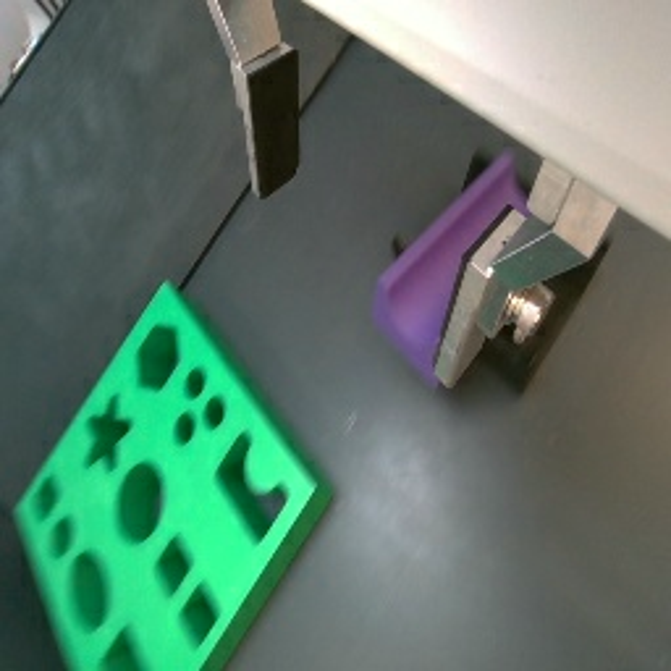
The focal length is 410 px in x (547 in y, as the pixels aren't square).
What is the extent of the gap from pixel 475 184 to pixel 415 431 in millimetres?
157

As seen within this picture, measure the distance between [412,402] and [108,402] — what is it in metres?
0.296

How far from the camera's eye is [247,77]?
0.141m

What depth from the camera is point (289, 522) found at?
31.7cm

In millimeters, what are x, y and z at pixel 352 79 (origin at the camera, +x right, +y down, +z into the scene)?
(28, -220, 464)

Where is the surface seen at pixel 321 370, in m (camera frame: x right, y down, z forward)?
(-0.006, 0.023, 0.393)

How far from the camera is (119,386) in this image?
40.5cm

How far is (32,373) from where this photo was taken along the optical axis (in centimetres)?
43.8

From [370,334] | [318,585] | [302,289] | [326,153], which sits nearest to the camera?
[318,585]

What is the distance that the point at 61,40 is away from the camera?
392 mm

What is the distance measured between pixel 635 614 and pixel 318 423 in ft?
0.835

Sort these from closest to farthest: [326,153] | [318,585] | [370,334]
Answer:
[318,585] < [370,334] < [326,153]

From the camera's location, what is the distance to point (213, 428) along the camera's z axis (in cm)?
36.7

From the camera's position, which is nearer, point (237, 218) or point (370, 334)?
point (370, 334)

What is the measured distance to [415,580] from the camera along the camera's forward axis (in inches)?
12.75

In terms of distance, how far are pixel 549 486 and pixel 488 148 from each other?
0.236 meters

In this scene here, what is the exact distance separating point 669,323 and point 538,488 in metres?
0.136

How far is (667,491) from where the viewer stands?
0.285 m

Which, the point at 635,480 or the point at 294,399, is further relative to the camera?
the point at 294,399

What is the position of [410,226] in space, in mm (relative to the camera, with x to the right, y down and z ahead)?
(80, -81, 398)

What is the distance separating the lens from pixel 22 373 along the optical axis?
1.426ft

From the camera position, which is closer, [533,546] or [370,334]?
[533,546]

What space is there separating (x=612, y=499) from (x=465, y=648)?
0.135 metres
